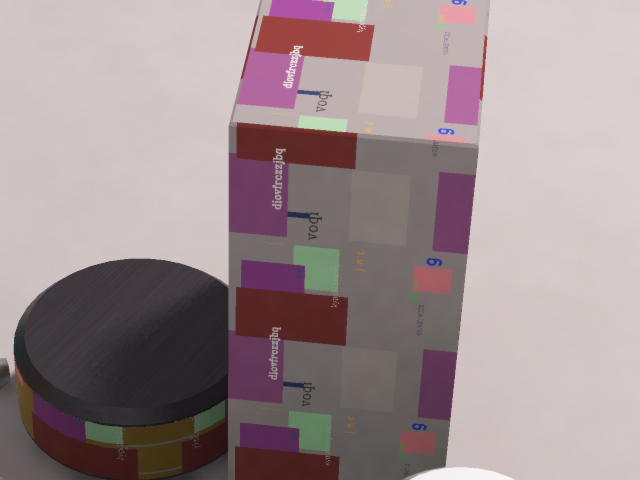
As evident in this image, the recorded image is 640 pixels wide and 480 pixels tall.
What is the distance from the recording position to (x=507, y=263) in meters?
0.756

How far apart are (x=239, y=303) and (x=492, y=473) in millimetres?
84

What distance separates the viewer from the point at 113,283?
68.6 cm

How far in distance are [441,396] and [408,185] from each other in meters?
0.073

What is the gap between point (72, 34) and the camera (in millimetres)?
871

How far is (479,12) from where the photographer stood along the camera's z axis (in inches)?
20.53

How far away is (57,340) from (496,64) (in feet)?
0.937

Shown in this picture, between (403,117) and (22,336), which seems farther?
(22,336)

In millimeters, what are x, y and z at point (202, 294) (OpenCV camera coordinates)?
(-42, 19, 683)

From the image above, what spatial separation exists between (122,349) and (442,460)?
155 millimetres

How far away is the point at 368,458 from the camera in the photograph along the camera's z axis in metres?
0.548

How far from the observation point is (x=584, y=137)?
2.697 feet

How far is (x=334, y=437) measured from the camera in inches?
21.42

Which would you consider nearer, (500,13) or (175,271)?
(175,271)

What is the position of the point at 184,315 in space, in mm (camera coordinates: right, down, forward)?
(-47, 26, 674)

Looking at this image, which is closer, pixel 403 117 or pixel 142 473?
pixel 403 117

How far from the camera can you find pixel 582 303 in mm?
739
